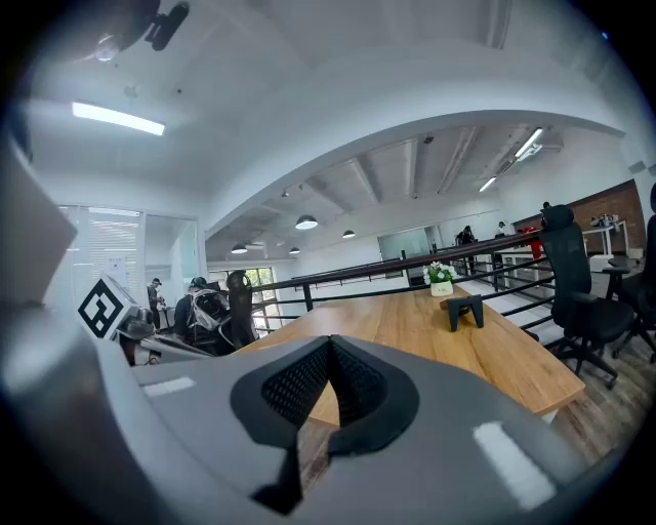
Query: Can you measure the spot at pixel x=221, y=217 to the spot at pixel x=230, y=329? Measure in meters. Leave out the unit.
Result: 1.83
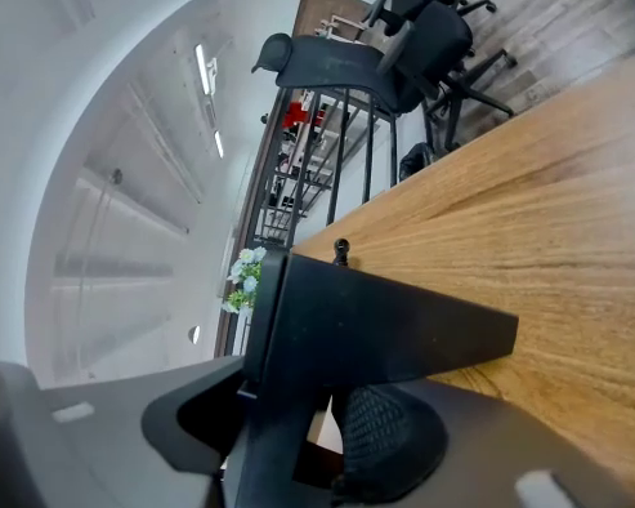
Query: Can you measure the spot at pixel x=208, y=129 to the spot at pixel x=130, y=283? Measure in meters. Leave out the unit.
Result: 3.77
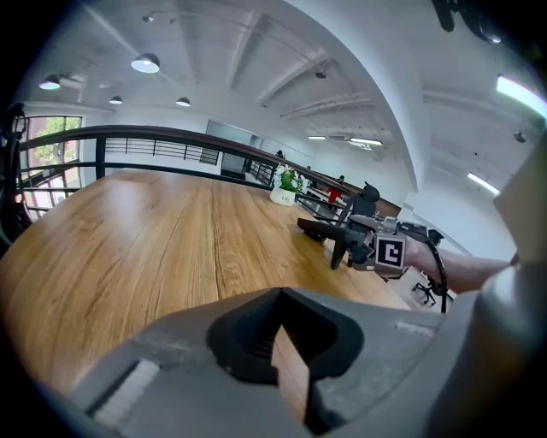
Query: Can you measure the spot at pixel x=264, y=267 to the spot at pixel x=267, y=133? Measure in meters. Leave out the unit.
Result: 5.57
